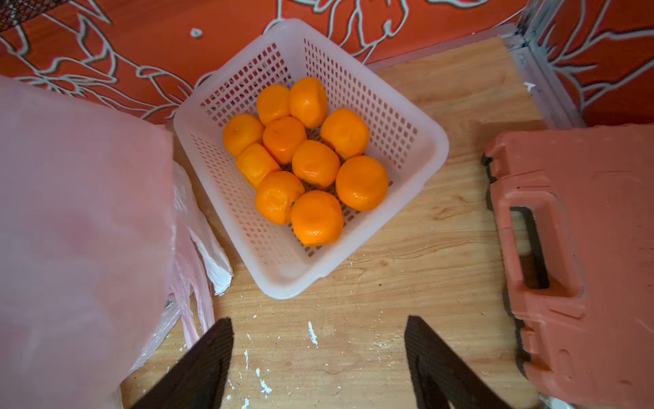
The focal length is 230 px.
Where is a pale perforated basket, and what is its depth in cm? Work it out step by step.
Position in the image: (407, 124)
Endpoints: (220, 218), (381, 78)
Size in pixels = √((381 - 220)² + (218 - 78)²) = 213 px
Real size ≈ 27.3 cm
Depth = focal length · real size / size in pixels = 230 · 27.3 / 213 = 29.5 cm
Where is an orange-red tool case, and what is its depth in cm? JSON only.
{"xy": [583, 247], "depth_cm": 23.6}
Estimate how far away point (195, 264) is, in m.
0.378
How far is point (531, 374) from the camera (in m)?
0.228
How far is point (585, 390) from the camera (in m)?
0.205
